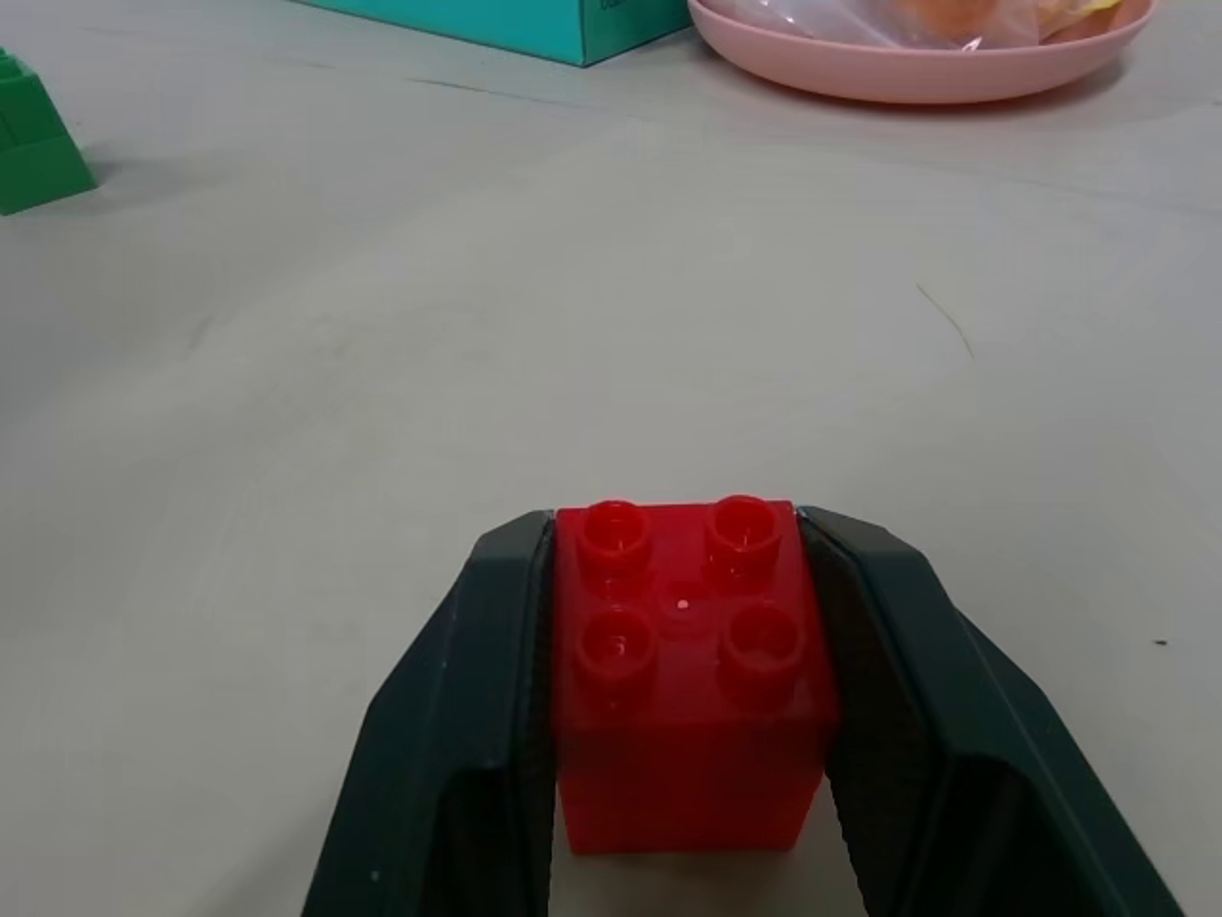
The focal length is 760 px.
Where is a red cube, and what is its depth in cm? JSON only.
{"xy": [694, 667], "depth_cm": 7.5}
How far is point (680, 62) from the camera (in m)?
0.327
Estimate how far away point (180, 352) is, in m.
0.182
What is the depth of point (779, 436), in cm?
15.1
